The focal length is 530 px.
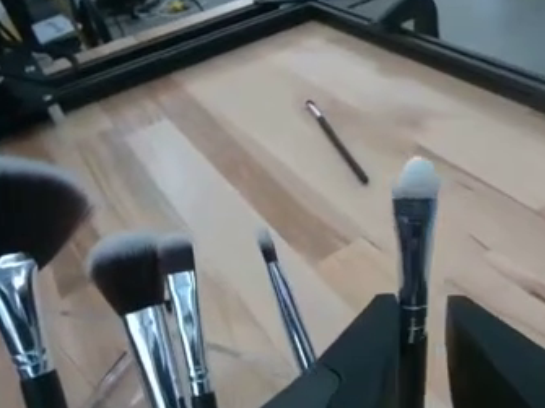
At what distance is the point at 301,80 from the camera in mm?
526

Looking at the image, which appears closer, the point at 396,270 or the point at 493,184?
the point at 396,270

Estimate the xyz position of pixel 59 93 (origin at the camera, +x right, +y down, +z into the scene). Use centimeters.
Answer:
(-21.0, -11.1, 58.4)

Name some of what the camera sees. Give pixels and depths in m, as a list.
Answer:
- white-tipped brush (412, 252): 0.097 m

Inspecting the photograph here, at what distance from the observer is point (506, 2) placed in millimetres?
2792

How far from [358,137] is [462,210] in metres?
0.125

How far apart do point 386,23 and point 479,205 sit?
285mm

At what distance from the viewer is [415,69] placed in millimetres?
492

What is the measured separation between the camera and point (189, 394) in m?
0.178

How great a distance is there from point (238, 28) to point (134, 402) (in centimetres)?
47.0

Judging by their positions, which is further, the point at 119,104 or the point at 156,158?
the point at 119,104

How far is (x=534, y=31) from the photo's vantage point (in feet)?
7.990

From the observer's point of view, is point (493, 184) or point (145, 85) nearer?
point (493, 184)

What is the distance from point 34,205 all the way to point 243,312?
0.409 feet

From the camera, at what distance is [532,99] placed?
388 mm

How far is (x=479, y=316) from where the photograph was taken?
0.088 meters

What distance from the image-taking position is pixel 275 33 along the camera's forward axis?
64.7cm

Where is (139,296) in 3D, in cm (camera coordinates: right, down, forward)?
(-4.3, 3.1, 18.5)
